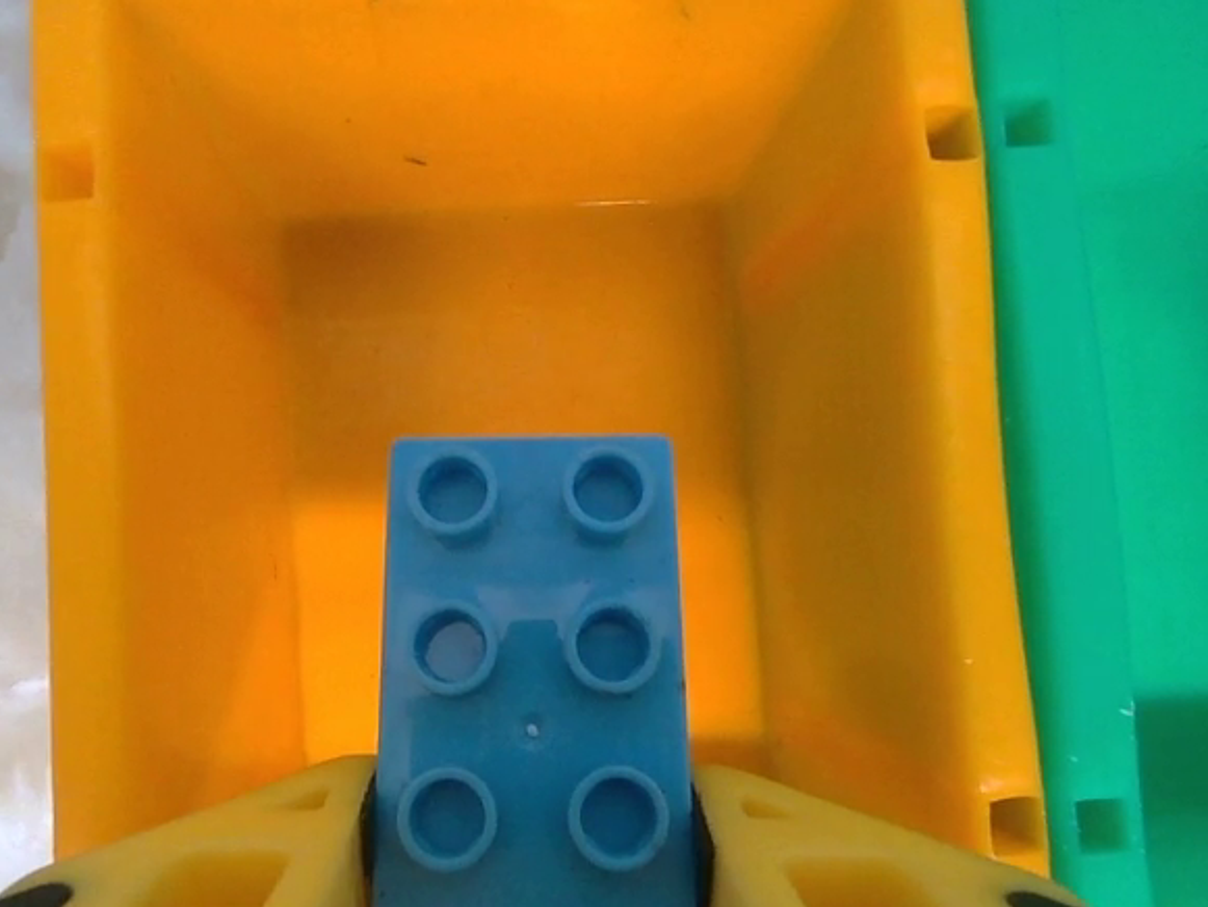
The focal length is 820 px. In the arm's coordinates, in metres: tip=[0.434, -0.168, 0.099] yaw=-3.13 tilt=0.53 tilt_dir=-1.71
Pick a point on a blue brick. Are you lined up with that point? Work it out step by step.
Blue brick: pixel (535, 710)
Going straight down, the gripper lands at: (538, 804)
Offset right in the picture ≈ -0.002 m
Offset up in the picture ≈ 0.013 m
Picture right, in the arm's axes = (cos(yaw), sin(yaw)) = (cos(-3.13), sin(-3.13)) = (-1.000, -0.012)
Picture up, in the arm's axes = (-sin(yaw), cos(yaw)) = (0.012, -1.000)
Move = offset right × picture right + offset up × picture up = -0.002 × (-1.000, -0.012) + 0.013 × (0.012, -1.000) = (0.002, -0.013) m
Goal = tip + move = (0.434, -0.168) + (0.002, -0.013) = (0.436, -0.181) m
Length of the move = √(0.002² + (-0.013)²) = 0.013 m
Lined up (within 0.02 m)? 0.013 < 0.02, so yes
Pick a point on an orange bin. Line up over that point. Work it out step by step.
Orange bin: pixel (150, 521)
Going straight down, the gripper lands at: (538, 804)
Offset right in the picture ≈ -0.052 m
Offset up in the picture ≈ 0.034 m
Picture right, in the arm's axes = (cos(yaw), sin(yaw)) = (cos(-3.13), sin(-3.13)) = (-1.000, -0.012)
Picture up, in the arm's axes = (-sin(yaw), cos(yaw)) = (0.012, -1.000)
Move = offset right × picture right + offset up × picture up = -0.052 × (-1.000, -0.012) + 0.034 × (0.012, -1.000) = (0.052, -0.033) m
Goal = tip + move = (0.434, -0.168) + (0.052, -0.033) = (0.486, -0.201) m
Length of the move = √(0.052² + (-0.033)²) = 0.062 m
Lined up already (within 0.02 m)? 0.062 ≥ 0.02, so no
